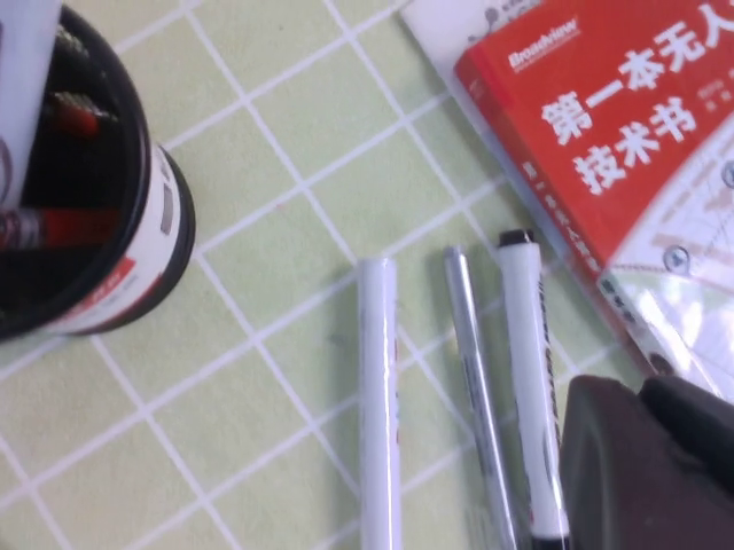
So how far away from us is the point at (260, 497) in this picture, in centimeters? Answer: 25.6 cm
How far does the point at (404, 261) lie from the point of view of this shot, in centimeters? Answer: 26.6 cm
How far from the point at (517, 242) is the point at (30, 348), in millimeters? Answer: 182 mm
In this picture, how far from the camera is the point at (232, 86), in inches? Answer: 10.4 in
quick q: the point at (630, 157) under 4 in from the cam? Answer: nope
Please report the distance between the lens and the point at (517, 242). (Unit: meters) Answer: 0.257 m
